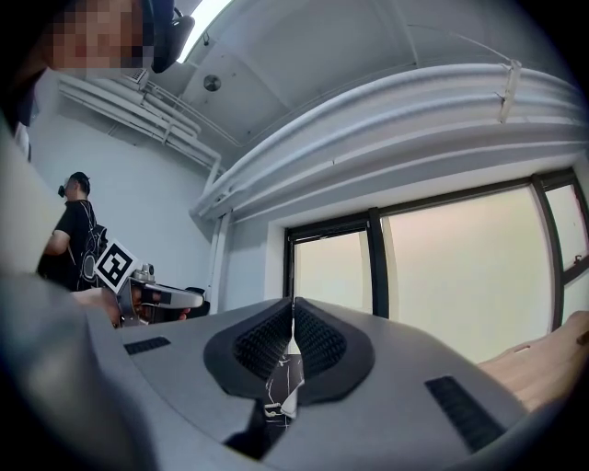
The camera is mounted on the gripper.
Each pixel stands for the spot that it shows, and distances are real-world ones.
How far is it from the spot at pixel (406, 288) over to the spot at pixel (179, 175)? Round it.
Close to 2.8 m.
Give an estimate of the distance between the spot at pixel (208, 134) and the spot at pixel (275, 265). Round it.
Best guess: 2.2 m.
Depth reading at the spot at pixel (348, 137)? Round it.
Roughly 0.7 m from the viewpoint.
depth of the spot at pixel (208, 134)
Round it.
Around 1.7 m.
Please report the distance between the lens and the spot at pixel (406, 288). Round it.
About 0.8 m from the camera.
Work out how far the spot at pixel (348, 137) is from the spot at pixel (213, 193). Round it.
It comes to 1.2 m.
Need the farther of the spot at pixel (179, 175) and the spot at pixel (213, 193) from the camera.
The spot at pixel (179, 175), by depth.
